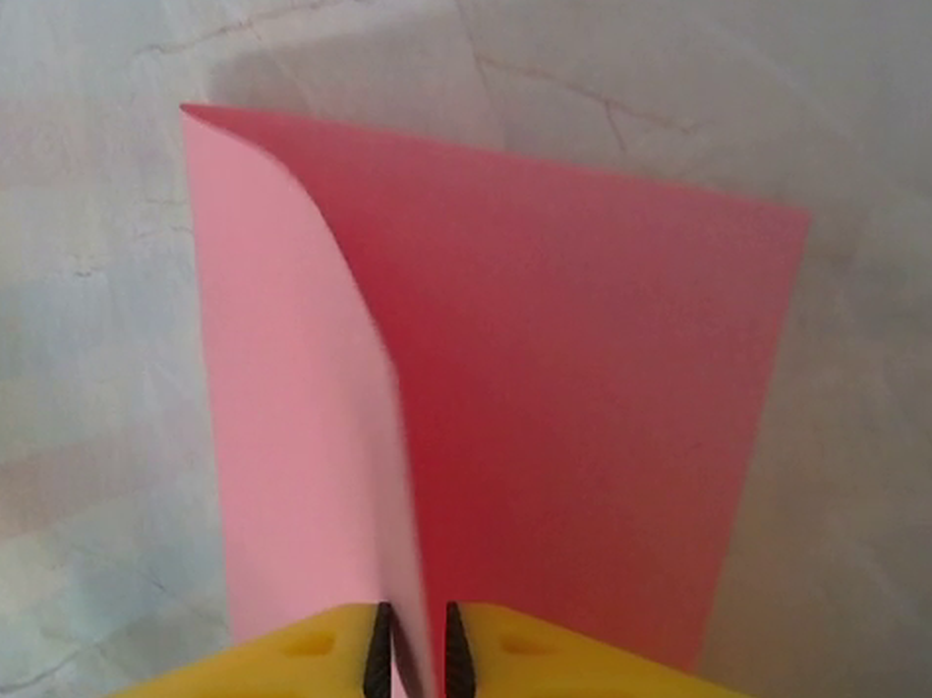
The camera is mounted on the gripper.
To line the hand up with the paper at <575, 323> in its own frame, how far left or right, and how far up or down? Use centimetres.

1.7 centimetres right / 3.8 centimetres up.

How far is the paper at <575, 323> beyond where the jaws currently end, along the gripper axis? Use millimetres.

8 millimetres.

